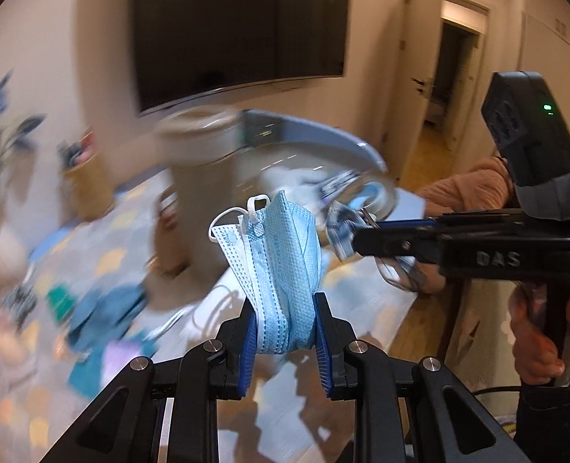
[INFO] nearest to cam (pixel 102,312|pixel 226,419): Pixel 226,419
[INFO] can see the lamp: NO
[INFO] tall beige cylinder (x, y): 199,178
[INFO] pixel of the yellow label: Not in frame
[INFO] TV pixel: 239,31
